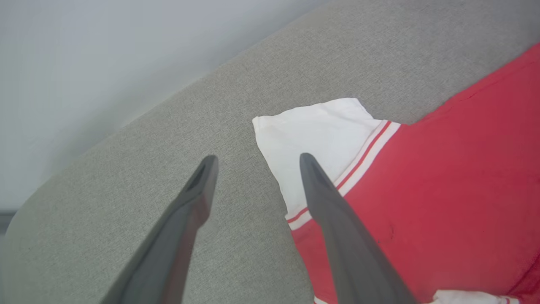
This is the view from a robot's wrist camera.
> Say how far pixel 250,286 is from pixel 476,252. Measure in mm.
It comes to 228 mm.
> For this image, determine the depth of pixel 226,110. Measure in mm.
About 276 mm from the camera.
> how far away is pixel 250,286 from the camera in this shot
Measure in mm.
I'd say 209 mm.
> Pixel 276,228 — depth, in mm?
223 mm.
